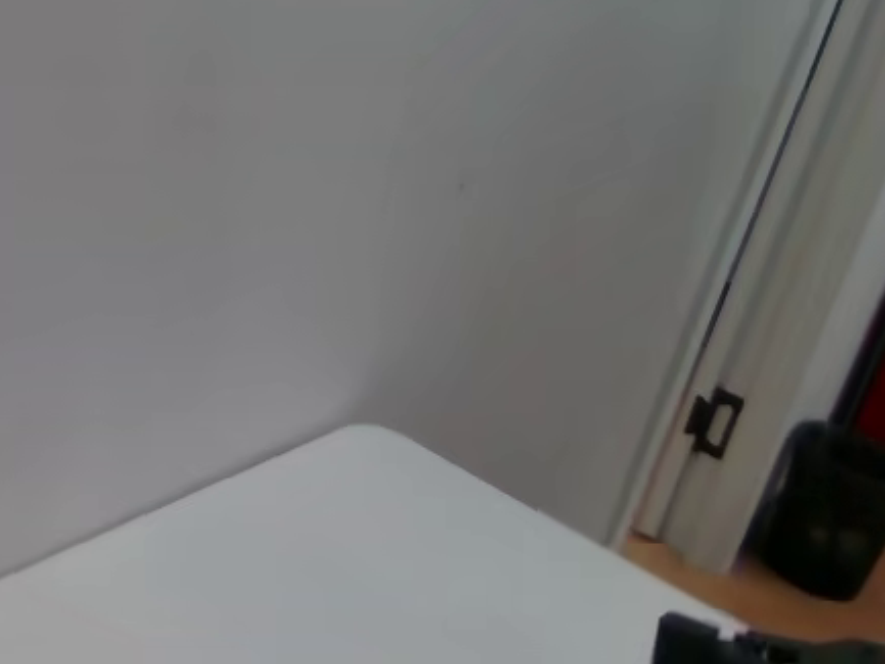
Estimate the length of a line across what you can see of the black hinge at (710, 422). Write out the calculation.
Real size ≈ 10.1 cm
Edges: (698, 453), (725, 389)
Apparent size = √((725 − 698)² + (453 − 389)²) = 69 px
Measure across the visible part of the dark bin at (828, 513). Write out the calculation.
Real size ≈ 23.5 cm
Edges: (795, 587), (868, 440)
Apparent size = √((868 − 795)² + (587 − 440)²) = 164 px
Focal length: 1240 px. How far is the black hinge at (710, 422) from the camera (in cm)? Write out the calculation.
Depth = focal length × real size ÷ apparent size = 1240 × 10.1 ÷ 69 = 181.5 cm
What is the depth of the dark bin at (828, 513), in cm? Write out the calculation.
Depth = focal length × real size ÷ apparent size = 1240 × 23.5 ÷ 164 = 177.7 cm
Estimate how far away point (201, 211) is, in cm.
54.5
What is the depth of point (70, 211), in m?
0.480
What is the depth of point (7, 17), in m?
0.421
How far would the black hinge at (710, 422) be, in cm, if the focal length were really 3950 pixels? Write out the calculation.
Depth = focal length × real size ÷ apparent size = 3950 × 10.1 ÷ 69 = 578.2 cm
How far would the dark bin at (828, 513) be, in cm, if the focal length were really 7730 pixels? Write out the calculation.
Depth = focal length × real size ÷ apparent size = 7730 × 23.5 ÷ 164 = 1107.7 cm
